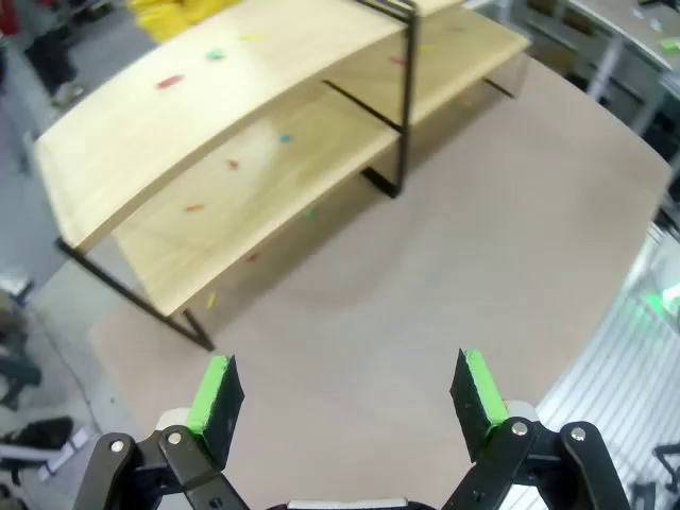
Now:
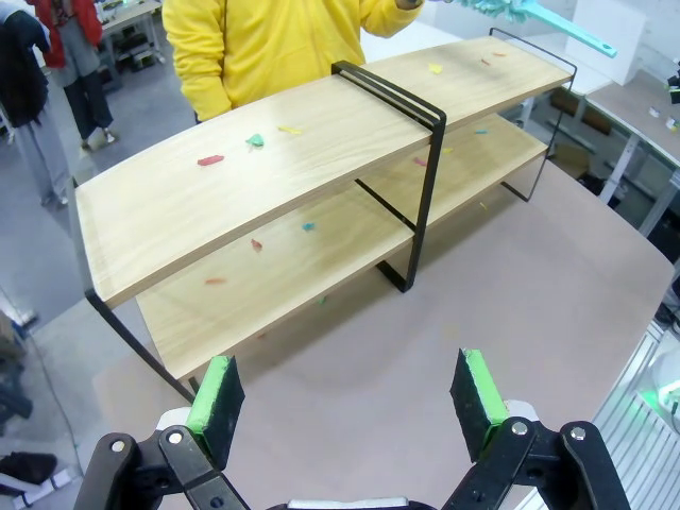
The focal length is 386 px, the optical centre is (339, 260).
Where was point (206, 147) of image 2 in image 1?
[164, 69]
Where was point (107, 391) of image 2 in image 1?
[104, 342]
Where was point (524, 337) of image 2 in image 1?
[522, 237]
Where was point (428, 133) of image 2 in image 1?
[402, 26]
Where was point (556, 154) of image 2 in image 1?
[538, 55]
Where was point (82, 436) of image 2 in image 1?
[93, 390]
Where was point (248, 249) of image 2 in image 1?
[224, 170]
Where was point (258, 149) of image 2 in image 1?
[219, 62]
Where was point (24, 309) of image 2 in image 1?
[19, 277]
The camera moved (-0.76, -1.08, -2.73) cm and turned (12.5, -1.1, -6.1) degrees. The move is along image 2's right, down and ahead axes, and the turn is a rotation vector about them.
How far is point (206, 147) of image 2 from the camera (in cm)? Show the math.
Same point in image 1: (164, 69)
Lens distortion: too large to triangulate
Depth by eye ≈ 43.1 cm
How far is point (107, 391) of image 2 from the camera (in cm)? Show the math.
Same point in image 1: (104, 342)
Lens distortion: too large to triangulate
Depth by eye ≈ 57.7 cm
